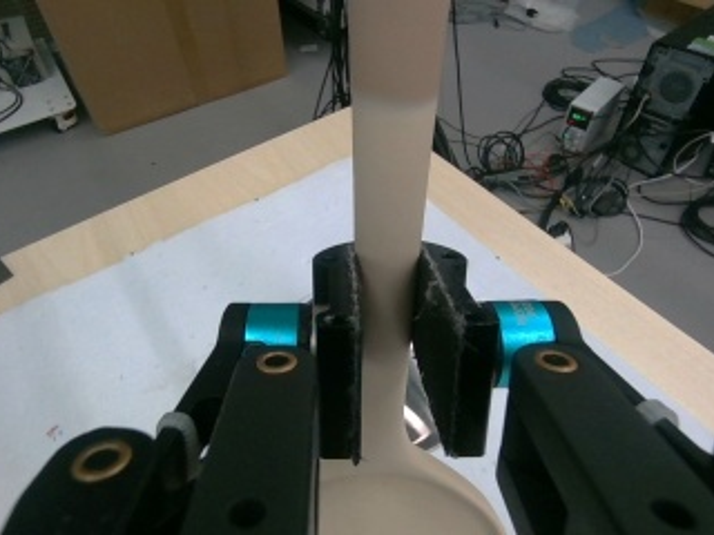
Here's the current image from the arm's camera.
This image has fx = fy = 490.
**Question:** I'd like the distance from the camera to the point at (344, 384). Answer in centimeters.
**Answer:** Roughly 7.9 centimeters from the viewpoint.

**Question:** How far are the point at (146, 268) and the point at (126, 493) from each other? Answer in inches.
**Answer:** My estimate is 16.0 inches.

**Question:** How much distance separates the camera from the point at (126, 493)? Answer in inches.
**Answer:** It's roughly 1.9 inches from the lens.

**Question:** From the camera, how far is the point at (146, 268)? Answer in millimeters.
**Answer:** The camera is 420 millimeters from the point at (146, 268).

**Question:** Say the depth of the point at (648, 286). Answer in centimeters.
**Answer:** It's 123.4 centimeters away.

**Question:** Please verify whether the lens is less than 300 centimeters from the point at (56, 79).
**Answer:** yep

